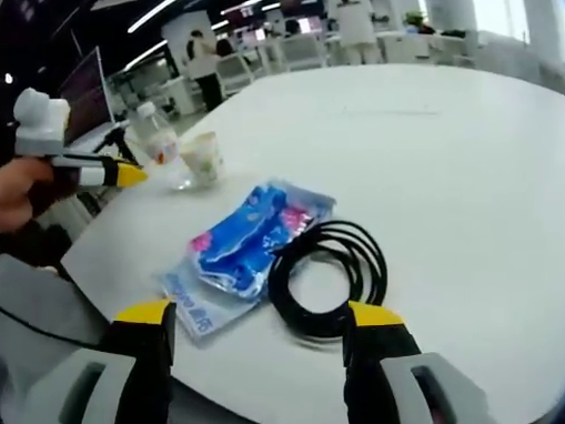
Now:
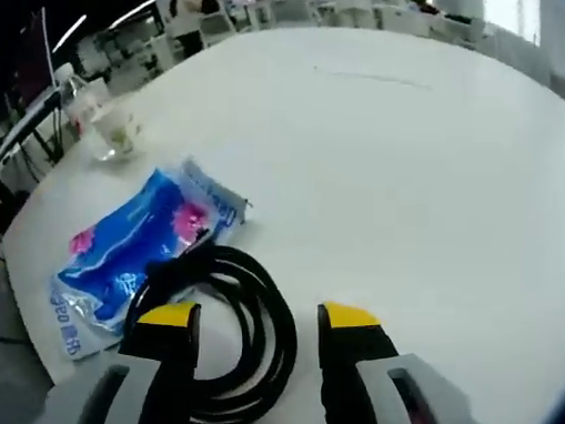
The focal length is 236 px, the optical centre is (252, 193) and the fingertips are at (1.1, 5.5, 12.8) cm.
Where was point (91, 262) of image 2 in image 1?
[225, 250]
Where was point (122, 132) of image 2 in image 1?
[209, 163]
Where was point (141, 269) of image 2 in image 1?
[266, 251]
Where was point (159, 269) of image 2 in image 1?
[285, 245]
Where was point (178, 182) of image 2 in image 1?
[285, 191]
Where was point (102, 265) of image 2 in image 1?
[237, 251]
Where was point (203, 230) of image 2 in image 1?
[309, 220]
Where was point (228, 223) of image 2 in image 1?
[322, 215]
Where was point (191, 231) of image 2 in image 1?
[297, 223]
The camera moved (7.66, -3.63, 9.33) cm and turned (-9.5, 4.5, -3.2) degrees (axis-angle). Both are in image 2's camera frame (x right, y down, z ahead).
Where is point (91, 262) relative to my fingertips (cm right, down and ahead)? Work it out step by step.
Same point in image 1: (225, 250)
Lens distortion: too large to triangulate
Estimated depth ≈ 14.6 cm
Right of the camera ≈ -12.5 cm
Down from the camera ≈ 5.4 cm
Offset = (right, down, depth) - fingertips = (-12.5, 5.4, 14.6) - (1.1, 5.5, 12.8) = (-13.6, -0.1, 1.8) cm
Between the fingers? no
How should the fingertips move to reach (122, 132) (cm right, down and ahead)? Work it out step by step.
Same point in image 1: (209, 163)
Lens distortion: too large to triangulate
Estimated depth ≈ 27.1 cm
Right of the camera ≈ -17.2 cm
Down from the camera ≈ -8.0 cm
Offset = (right, down, depth) - fingertips = (-17.2, -8.0, 27.1) - (1.1, 5.5, 12.8) = (-18.3, -13.5, 14.3) cm
Between the fingers? no
